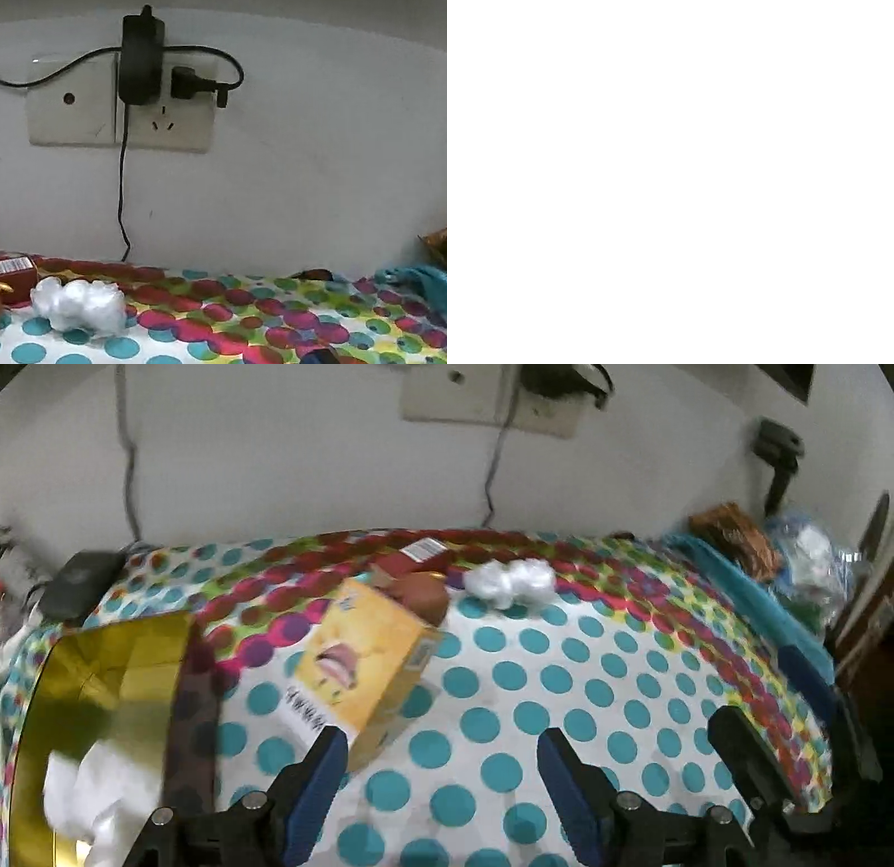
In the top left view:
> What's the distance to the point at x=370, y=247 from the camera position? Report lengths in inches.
16 in
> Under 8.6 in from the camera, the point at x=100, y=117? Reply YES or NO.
NO
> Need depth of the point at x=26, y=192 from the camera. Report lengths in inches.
15 in
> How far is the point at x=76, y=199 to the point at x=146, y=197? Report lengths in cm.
7 cm
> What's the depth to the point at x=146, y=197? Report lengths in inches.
15 in
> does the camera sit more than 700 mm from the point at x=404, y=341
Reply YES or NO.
NO
